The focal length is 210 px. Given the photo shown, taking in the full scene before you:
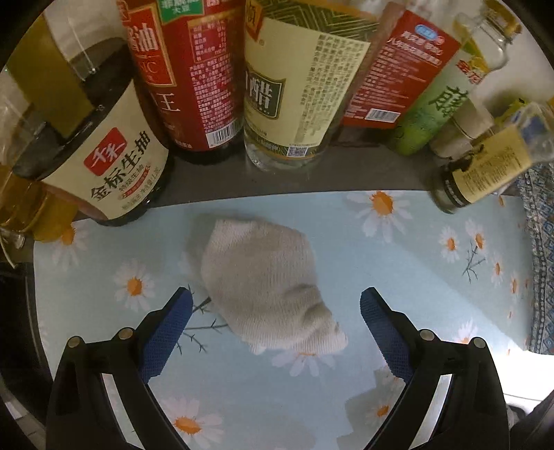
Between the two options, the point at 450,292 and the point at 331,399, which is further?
the point at 450,292

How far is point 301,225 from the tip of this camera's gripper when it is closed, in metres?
0.054

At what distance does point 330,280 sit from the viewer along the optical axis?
156 millimetres

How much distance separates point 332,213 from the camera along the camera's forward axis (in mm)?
168

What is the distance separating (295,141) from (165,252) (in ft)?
0.397

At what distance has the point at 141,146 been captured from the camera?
4.10 inches

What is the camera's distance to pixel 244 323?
0.351 feet

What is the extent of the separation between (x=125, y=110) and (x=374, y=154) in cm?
20.7

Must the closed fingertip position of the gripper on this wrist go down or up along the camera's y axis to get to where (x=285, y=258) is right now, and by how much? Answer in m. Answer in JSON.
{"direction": "up", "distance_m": 0.021}

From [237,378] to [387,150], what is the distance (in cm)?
25.1

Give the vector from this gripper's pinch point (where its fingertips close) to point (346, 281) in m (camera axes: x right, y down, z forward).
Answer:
(0.053, 0.004, 0.027)

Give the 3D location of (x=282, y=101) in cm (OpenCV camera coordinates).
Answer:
(0.2, -6.1, 8.7)

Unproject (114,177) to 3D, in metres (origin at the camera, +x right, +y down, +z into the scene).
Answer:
(-0.096, -0.032, 0.095)

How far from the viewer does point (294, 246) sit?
11.6 centimetres

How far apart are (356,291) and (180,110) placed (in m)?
0.175

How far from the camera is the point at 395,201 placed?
0.179 m

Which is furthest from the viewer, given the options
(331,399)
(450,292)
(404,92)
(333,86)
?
(450,292)

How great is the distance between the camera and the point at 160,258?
0.145m

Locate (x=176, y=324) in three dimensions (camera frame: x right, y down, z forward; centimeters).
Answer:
(-4.9, 4.5, 8.7)

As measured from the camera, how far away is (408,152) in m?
0.185

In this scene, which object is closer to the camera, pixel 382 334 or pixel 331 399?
pixel 382 334

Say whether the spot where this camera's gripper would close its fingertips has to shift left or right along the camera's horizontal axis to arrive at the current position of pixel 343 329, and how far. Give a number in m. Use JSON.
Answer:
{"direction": "right", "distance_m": 0.051}

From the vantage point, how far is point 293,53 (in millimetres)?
59

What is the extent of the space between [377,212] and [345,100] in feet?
0.365

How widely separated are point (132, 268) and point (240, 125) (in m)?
0.138

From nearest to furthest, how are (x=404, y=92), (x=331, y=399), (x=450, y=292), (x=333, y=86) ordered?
(x=333, y=86), (x=404, y=92), (x=331, y=399), (x=450, y=292)

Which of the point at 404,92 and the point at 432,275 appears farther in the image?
the point at 432,275
